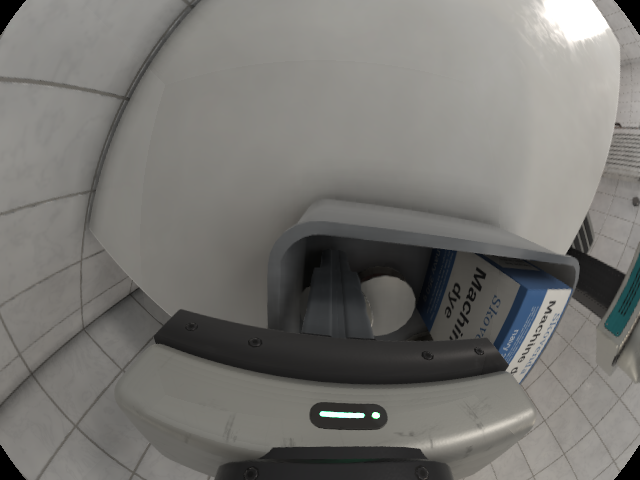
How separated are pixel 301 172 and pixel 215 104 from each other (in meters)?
0.118

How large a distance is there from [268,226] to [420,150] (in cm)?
16.5

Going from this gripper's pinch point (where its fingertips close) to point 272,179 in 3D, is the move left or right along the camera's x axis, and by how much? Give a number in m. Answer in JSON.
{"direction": "left", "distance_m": 0.057}

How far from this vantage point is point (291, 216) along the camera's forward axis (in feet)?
0.709

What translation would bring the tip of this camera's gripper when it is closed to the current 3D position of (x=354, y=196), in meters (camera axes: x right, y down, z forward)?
(0.020, -0.060, 0.000)

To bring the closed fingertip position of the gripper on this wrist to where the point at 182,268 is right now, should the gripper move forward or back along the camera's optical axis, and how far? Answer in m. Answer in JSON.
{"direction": "forward", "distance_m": 0.034}

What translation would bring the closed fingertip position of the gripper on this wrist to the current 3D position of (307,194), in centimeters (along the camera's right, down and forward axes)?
(-2.4, -6.2, 0.2)

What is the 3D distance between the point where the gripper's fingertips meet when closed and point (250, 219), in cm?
9.1

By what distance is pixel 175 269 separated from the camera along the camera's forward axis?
24.2 centimetres

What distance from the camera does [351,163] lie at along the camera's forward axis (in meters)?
0.199

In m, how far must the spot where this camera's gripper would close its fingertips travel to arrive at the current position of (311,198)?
0.062

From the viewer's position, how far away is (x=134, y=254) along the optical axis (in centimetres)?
24.2

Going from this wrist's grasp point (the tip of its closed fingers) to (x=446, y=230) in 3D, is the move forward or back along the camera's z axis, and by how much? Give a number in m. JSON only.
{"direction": "back", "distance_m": 0.083}

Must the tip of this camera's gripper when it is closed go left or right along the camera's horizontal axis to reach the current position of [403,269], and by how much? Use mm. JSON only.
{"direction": "right", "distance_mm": 73}

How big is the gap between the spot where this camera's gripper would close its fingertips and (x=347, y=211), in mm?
73

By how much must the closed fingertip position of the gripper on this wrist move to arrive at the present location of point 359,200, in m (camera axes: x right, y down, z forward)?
(0.024, -0.057, 0.001)

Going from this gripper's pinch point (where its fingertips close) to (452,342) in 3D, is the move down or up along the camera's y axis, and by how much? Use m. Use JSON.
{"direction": "down", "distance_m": 0.019}

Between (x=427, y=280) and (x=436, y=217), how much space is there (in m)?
0.072

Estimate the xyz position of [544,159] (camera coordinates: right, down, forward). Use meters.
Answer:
(0.282, -0.101, 0.175)

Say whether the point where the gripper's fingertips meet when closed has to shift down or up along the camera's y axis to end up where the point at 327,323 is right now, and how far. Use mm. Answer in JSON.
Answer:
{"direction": "down", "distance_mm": 17}
